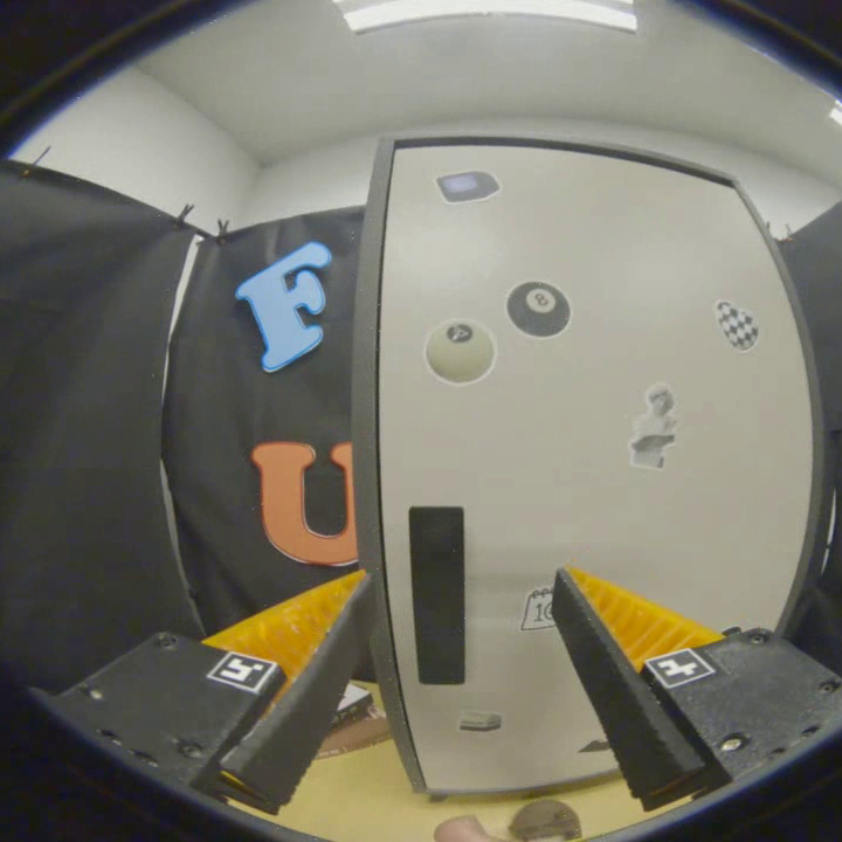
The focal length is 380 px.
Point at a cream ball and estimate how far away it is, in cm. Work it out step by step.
Location: (461, 351)
Edges: (425, 352), (496, 352)
Size in pixels = 496 - 425 = 71 px
Physical size ≈ 4.6 cm
Distance = focal length * physical size / size in pixels = 380 * 4.6 / 71 = 24.6 cm
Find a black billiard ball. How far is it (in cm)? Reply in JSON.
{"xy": [538, 309], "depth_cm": 23.8}
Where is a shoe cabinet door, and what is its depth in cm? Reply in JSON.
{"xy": [593, 469], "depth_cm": 23.3}
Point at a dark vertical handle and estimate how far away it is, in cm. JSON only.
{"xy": [437, 595], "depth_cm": 23.1}
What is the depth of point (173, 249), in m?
0.830
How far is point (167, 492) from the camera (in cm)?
86.7
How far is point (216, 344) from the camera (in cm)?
92.1
